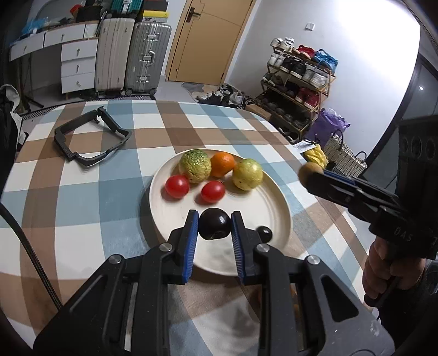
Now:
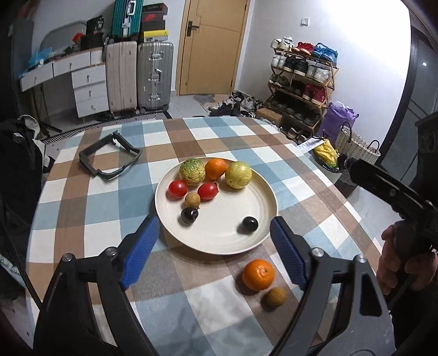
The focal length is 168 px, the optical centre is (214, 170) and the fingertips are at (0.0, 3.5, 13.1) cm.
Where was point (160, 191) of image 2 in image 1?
[155, 187]
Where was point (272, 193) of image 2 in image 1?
[284, 199]
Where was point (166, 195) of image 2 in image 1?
[162, 193]
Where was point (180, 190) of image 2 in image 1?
[181, 188]
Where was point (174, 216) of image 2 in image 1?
[172, 221]
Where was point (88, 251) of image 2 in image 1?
[60, 263]
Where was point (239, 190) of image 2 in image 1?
[246, 192]
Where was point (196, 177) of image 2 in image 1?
[201, 173]
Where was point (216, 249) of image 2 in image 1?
[226, 267]
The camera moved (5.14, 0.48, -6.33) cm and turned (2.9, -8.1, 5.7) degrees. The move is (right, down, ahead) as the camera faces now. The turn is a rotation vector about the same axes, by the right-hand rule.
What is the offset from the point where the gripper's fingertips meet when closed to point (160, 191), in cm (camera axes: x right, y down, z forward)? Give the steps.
Match in image 1: (155, 187)
Lens distortion: small
With the camera's turn undone = (155, 187) rotated by (-2.9, 8.1, -5.7) degrees = (183, 199)
Disparity in x = 183 − 160 = 23 px
Pixels from centre = 183 − 214 = -31 px
Depth = (focal length × move right − pixels from centre × move ahead) / disparity = (168 × 5.14 − (-31) × (-6.33)) / 23 = (863.52 − 196.23) / 23 = 667.29 / 23 = 29.0 cm
Right of the camera ≈ -9.7 cm
Down from the camera ≈ 3.7 cm
Offset = (right, down, depth) − fingertips = (-9.7, 3.7, 29.0) − (0.0, 3.5, 13.1) = (-9.7, 0.2, 15.9) cm
Between the fingers? no
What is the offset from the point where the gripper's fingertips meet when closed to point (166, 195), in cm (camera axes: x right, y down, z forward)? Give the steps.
Match in image 1: (162, 193)
Lens distortion: small
With the camera's turn undone = (162, 193) rotated by (-2.9, 8.1, -5.7) degrees = (190, 205)
Disparity in x = 190 − 166 = 24 px
Pixels from centre = 190 − 214 = -24 px
Depth = (focal length × move right − pixels from centre × move ahead) / disparity = (168 × 5.14 − (-24) × (-6.33)) / 24 = (863.52 − 151.92) / 24 = 711.6 / 24 = 29.7 cm
Right of the camera ≈ -8.8 cm
Down from the camera ≈ 4.6 cm
Offset = (right, down, depth) − fingertips = (-8.8, 4.6, 29.7) − (0.0, 3.5, 13.1) = (-8.8, 1.1, 16.6) cm
Between the fingers? no
